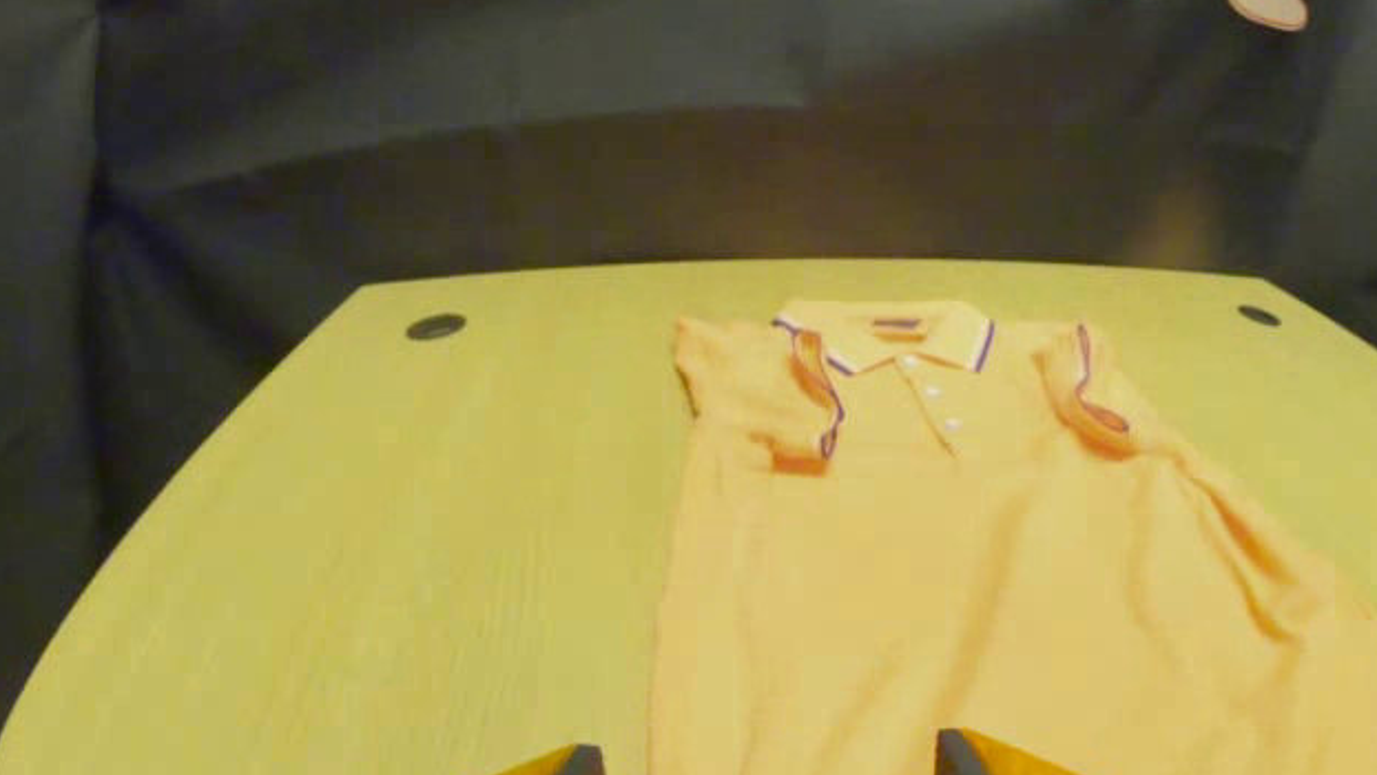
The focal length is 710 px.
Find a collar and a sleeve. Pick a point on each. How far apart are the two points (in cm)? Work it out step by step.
Collar: pixel (939, 328), depth ≈ 57.8 cm
Sleeve: pixel (753, 366), depth ≈ 51.8 cm
Gap across the image ≈ 16.2 cm
Depth gap = 57.8 - 51.8 = 6.0 cm
Distance = √(gap across the image² + depth gap²) = √(16.2² + 6.0²) = 17.3 cm
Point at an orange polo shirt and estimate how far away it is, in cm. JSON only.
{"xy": [970, 554], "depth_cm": 35.0}
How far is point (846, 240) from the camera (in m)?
0.768
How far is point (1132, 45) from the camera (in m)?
0.611
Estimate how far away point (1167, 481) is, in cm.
38.9
